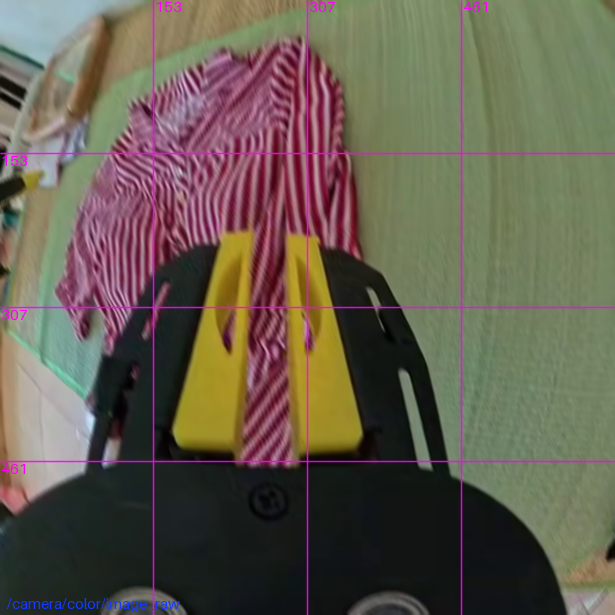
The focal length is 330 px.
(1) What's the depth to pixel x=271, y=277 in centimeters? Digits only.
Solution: 29.7
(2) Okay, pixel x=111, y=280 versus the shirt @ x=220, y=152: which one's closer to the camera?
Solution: shirt @ x=220, y=152
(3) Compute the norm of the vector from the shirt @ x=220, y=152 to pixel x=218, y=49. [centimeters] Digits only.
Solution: 16.6
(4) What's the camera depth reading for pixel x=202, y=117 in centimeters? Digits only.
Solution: 33.6
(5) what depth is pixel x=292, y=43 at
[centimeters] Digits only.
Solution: 27.6
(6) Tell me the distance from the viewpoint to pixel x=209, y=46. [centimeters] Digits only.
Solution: 34.2
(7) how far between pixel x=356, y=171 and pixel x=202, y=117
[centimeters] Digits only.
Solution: 21.1
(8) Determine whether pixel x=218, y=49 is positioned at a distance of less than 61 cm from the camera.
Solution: Yes
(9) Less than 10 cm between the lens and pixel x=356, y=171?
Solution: No
